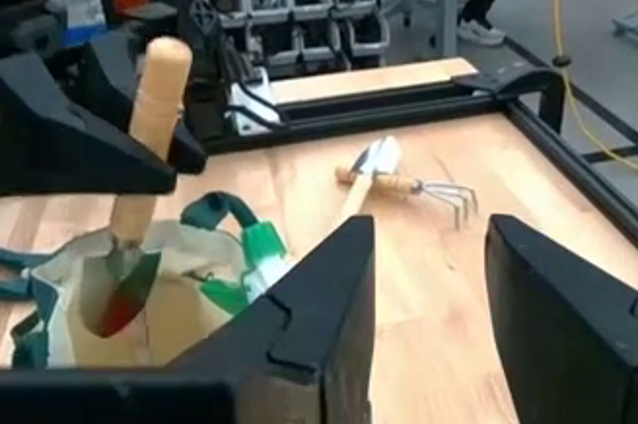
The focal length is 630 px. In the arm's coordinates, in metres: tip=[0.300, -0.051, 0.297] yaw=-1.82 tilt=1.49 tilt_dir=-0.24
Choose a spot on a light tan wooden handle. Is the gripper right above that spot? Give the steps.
Light tan wooden handle: at (166, 63)
Spot straight below the gripper: below the image
Error right in the image ≈ -0.085 m
Error up in the image ≈ 0.127 m
Image right, in the arm's axes = (cos(yaw), sin(yaw)) = (cos(-1.82), sin(-1.82)) = (-0.247, -0.969)
Image up, in the arm's axes = (-sin(yaw), cos(yaw)) = (0.969, -0.247)
Move = error right · image right + error up · image up = -0.085 · (-0.247, -0.969) + 0.127 · (0.969, -0.247) = (0.144, 0.051) m
Goal = tip + move = (0.300, -0.051) + (0.144, 0.051) = (0.444, 0.000) m
Distance to move = √(0.144² + 0.051²) = 0.153 m
Lined up (within 0.02 m)? 0.153 ≥ 0.02, so no
